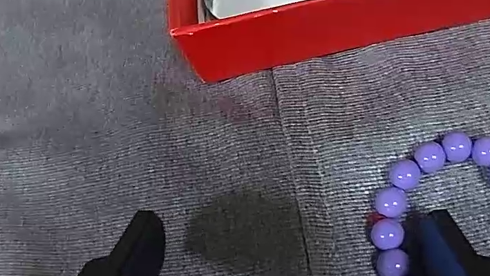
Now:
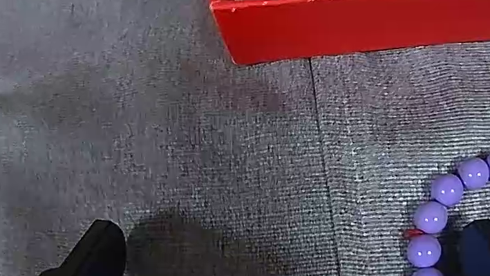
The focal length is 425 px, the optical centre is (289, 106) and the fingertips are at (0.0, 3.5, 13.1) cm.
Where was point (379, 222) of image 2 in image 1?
[342, 212]
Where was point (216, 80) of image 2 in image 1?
[189, 99]
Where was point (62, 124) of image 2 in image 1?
[57, 154]
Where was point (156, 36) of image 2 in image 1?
[134, 65]
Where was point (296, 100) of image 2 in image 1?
[260, 109]
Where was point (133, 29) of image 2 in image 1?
[114, 61]
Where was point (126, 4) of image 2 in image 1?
[106, 39]
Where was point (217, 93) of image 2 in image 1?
[190, 111]
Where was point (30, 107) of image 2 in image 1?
[28, 141]
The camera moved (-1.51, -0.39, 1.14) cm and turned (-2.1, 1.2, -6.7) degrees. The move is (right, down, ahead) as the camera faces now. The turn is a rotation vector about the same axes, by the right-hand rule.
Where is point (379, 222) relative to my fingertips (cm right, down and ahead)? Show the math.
In image 1: (342, 212)
Lens distortion: small
With the camera's turn undone = (342, 212) rotated by (2.1, -1.2, 6.7) degrees = (321, 200)
Parallax in x = 321 - 379 = -58 px
Pixels from centre = 321 - 289 = 32 px
Depth = (focal length · move right - pixels from centre · move ahead) / parallax = (425 · (-1.51) - 32 · 1.14) / (-58) = (-641.75 - 36.48) / (-58) = -678.23 / (-58) = 11.7 cm
Right of the camera ≈ 2.6 cm
Down from the camera ≈ 3.3 cm
Offset = (right, down, depth) - fingertips = (2.6, 3.3, 11.7) - (0.0, 3.5, 13.1) = (2.6, -0.2, -1.4) cm
Would the fingertips close on that exact spot? maybe
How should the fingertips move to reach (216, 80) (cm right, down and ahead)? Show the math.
In image 1: (189, 99)
Lens distortion: small
With the camera's turn undone = (189, 99) rotated by (2.1, -1.2, 6.7) degrees = (182, 71)
Parallax in x = 182 - 216 = -34 px
Pixels from centre = 182 - 289 = -107 px
Depth = (focal length · move right - pixels from centre · move ahead) / parallax = (425 · (-1.51) - (-107) · 1.14) / (-34) = (-641.75 - (-121.98)) / (-34) = -519.77 / (-34) = 15.3 cm
Right of the camera = (x - centre x) · depth / focal length = (216 - 289) · 15.3 / 425 = -2.6 cm
Down from the camera = (y - centre y) · depth / focal length = (80 - 106) · 15.3 / 425 = -0.9 cm
Offset = (right, down, depth) - fingertips = (-2.6, -0.9, 15.3) - (0.0, 3.5, 13.1) = (-2.6, -4.4, 2.2) cm
Would the fingertips close on that exact spot? no
